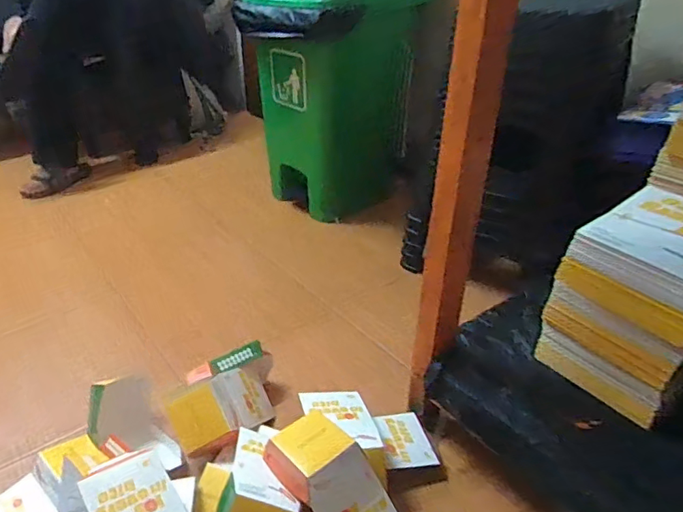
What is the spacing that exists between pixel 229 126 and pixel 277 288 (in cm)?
120.7

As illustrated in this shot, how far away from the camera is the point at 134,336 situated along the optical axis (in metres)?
1.121

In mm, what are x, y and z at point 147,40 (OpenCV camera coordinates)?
(-761, -839, 1944)

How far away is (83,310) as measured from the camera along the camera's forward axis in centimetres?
118.1

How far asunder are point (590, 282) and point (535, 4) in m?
0.585

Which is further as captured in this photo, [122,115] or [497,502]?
[122,115]

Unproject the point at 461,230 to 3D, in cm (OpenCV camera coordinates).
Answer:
(15.9, -3.3, 75.1)

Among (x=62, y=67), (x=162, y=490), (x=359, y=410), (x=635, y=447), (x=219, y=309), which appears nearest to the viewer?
(x=162, y=490)

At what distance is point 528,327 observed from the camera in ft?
3.091

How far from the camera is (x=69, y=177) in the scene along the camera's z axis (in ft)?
5.767

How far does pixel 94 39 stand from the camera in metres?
1.817

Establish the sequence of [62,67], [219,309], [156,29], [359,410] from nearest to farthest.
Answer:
[359,410]
[219,309]
[62,67]
[156,29]

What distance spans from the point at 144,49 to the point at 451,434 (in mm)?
1806

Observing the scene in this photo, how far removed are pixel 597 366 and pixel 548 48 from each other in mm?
602

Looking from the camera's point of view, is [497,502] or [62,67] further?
[62,67]

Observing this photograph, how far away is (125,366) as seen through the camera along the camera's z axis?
1046 millimetres

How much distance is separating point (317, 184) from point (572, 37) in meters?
0.760

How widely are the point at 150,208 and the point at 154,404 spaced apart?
0.945 meters

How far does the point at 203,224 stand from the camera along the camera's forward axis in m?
1.573

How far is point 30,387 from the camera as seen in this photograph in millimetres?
976

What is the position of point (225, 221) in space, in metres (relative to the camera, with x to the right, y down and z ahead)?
(-0.372, -0.108, 1.596)

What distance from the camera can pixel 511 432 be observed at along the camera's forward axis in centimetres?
77.5

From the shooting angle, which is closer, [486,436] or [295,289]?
[486,436]
